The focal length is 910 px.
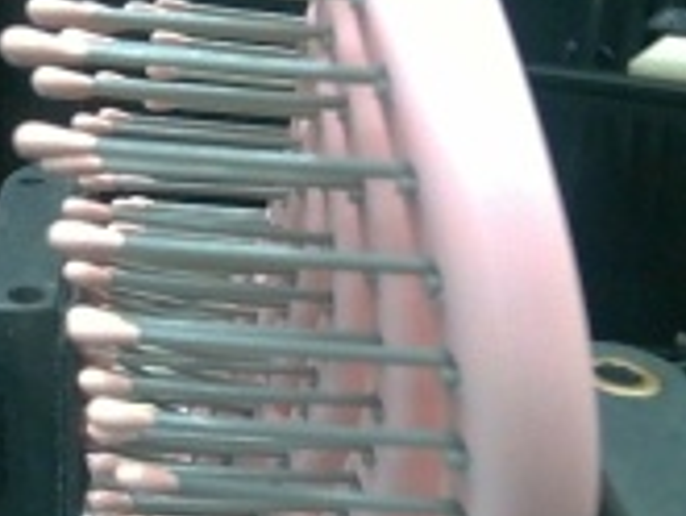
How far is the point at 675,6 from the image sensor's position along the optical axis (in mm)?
1534

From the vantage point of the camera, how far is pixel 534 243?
2.43 inches

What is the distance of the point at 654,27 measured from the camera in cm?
138.3

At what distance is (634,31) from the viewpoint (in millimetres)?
1556

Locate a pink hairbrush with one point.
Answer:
[417,147]

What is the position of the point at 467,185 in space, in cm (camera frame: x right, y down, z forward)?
(0.8, -0.5, 6.1)

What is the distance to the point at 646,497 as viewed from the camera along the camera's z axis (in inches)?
2.74

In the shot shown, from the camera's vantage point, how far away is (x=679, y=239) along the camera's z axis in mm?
1641

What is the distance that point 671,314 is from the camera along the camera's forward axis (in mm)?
1685

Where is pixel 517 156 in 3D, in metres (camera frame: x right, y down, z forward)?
(0.011, -0.007, 0.062)

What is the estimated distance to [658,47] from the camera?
1279 mm
